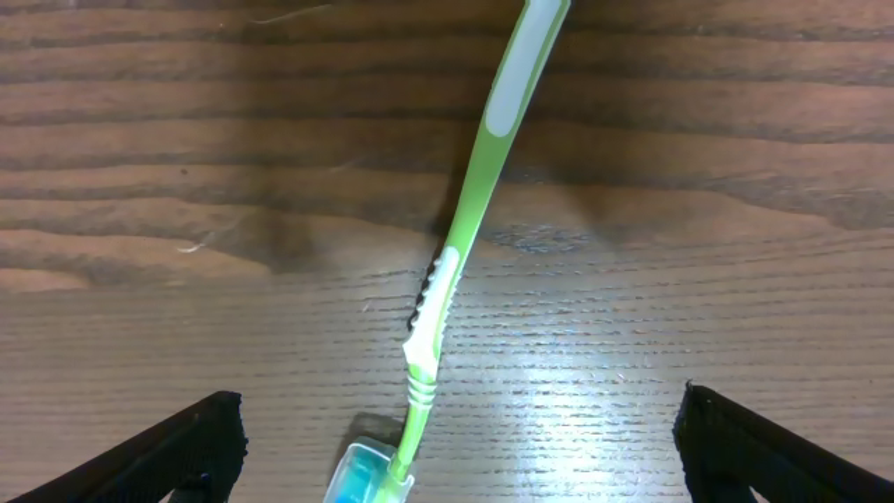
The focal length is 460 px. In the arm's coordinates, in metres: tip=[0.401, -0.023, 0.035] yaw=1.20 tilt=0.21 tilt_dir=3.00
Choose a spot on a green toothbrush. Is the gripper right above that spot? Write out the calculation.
Green toothbrush: at (454, 273)
Where the gripper would land: (455, 327)
Gap right in the image ≈ 0.000 m
Gap up in the image ≈ 0.019 m
Image right, in the arm's axes = (cos(yaw), sin(yaw)) = (cos(1.20), sin(1.20)) = (0.362, 0.932)
Image up, in the arm's axes = (-sin(yaw), cos(yaw)) = (-0.932, 0.362)
Move = gap right × image right + gap up × image up = 0.000 × (0.362, 0.932) + 0.019 × (-0.932, 0.362) = (-0.018, 0.007) m
New position = tip + move = (0.401, -0.023) + (-0.018, 0.007) = (0.383, -0.016) m
Length of the move = √((-0.018)² + 0.007²) = 0.019 m
Lined up (within 0.02 m)? 0.019 < 0.02, so yes
